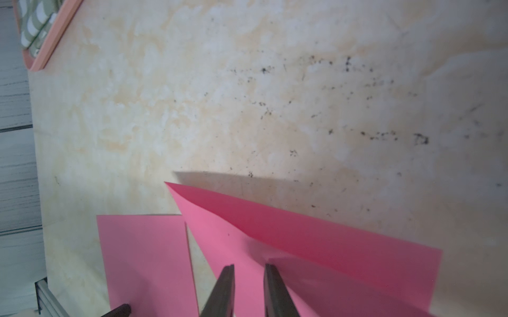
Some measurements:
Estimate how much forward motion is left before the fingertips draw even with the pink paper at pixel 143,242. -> 3.0in
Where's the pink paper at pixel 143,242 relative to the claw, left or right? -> Left
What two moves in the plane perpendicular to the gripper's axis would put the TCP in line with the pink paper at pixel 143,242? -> Left 4.7in and down 2.7in
